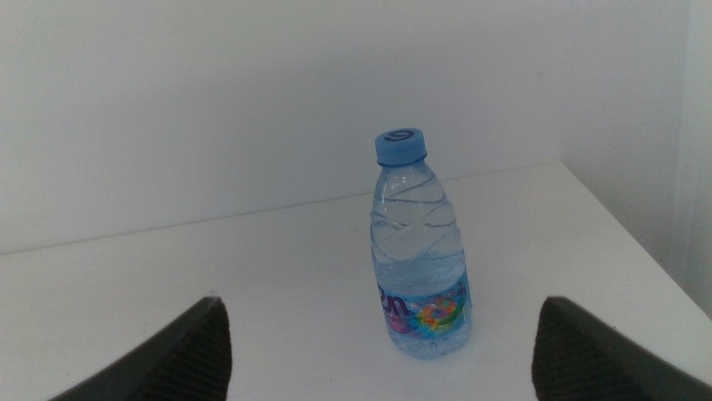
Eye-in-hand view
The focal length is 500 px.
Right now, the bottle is 0.22 meters from the gripper tips.
